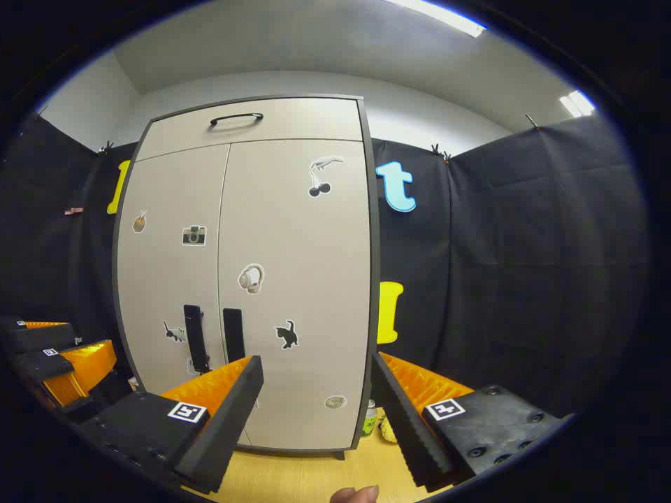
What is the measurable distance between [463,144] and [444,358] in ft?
4.748

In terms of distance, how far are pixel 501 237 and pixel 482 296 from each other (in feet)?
0.859

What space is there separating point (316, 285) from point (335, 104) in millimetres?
432

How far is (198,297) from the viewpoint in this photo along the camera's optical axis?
32.3 centimetres

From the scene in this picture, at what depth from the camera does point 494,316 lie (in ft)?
2.110

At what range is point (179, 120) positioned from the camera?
1.146 ft

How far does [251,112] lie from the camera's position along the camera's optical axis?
37.1 cm

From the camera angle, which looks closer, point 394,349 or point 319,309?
point 319,309

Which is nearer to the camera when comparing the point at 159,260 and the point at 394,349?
the point at 159,260

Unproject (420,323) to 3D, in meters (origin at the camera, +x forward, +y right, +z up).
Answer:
(0.931, 0.397, -0.368)

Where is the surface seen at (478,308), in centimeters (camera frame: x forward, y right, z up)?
(72.2, 56.5, -24.4)

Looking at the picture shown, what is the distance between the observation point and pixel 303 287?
1.139ft

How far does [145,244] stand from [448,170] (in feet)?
3.934

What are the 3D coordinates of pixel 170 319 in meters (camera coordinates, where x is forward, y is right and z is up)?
(0.316, -0.304, -0.144)

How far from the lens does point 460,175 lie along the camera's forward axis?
2.819 ft

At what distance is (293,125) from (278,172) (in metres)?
0.131

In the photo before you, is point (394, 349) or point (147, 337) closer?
point (147, 337)

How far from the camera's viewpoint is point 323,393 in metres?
0.334

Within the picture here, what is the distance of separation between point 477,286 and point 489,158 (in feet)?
1.921

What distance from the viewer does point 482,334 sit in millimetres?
672

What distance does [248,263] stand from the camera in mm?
340
